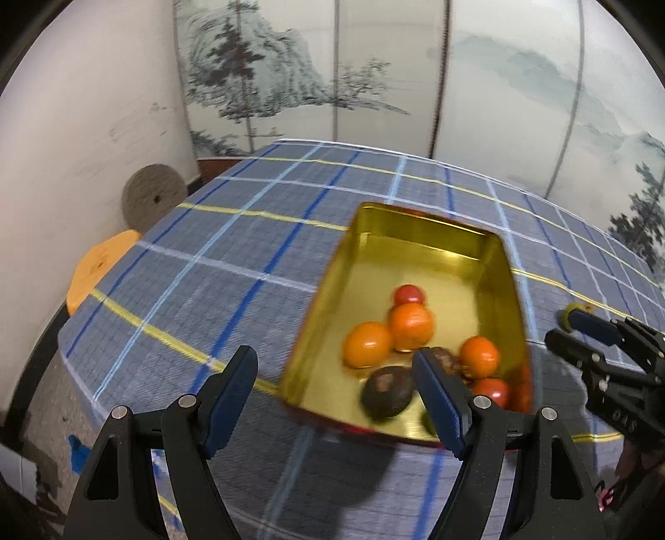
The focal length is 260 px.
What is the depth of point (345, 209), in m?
0.365
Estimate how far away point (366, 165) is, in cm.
48.5
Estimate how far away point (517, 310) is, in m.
0.185
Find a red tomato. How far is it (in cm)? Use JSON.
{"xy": [407, 293], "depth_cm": 22.2}
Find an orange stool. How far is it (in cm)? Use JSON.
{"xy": [119, 244], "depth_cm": 57.8}
